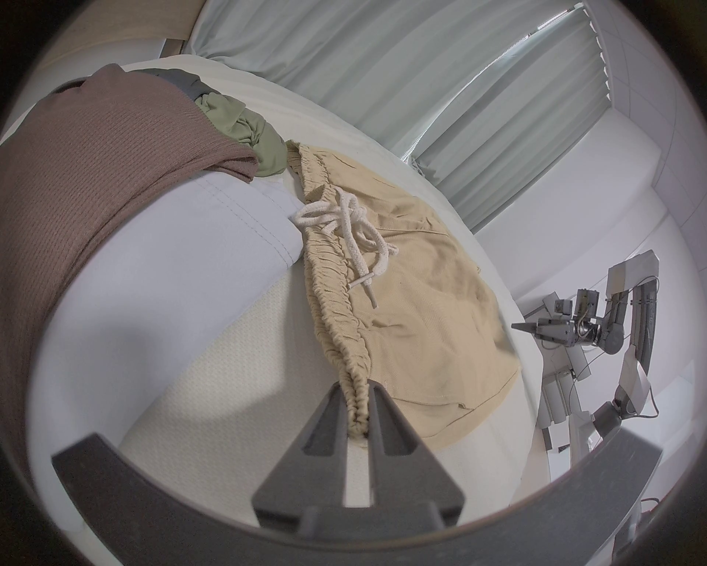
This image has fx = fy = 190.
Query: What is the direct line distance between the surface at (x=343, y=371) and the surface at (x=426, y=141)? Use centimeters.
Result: around 149.9 centimeters
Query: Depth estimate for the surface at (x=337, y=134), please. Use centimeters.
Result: around 45.2 centimeters
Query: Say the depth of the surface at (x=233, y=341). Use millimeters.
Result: around 83 millimeters
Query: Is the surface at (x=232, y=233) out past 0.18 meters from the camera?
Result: nope
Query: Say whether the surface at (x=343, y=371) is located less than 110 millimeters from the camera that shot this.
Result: yep
